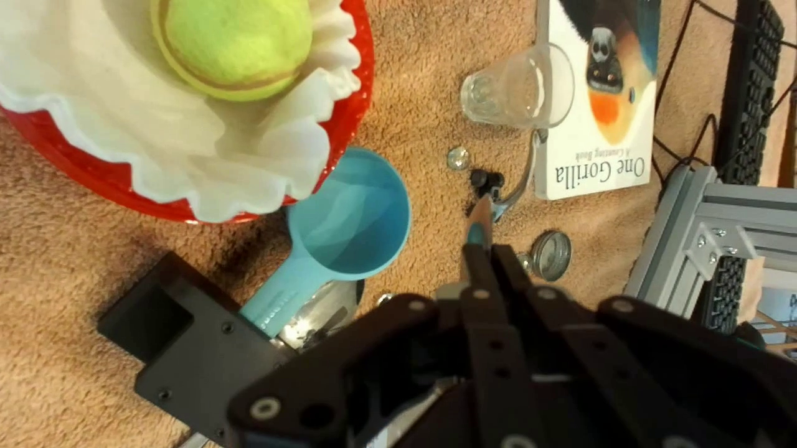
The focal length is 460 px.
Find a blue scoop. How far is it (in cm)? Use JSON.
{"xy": [350, 221], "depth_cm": 27.6}
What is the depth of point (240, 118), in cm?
22.4
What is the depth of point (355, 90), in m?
0.216
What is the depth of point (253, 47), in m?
0.180
